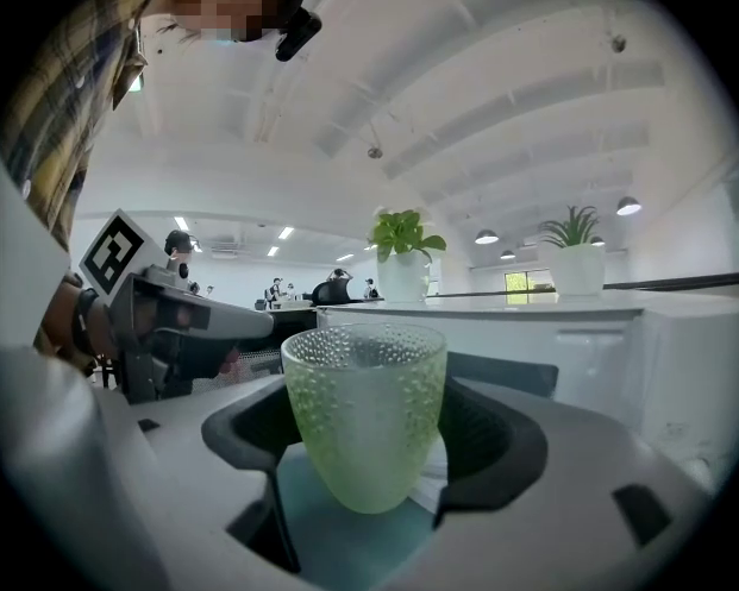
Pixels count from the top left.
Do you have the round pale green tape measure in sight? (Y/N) N
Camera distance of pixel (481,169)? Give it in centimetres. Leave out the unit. 278.8
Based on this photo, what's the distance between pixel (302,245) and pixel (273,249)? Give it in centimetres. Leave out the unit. 104.1
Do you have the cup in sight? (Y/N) Y
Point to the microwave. Not in frame
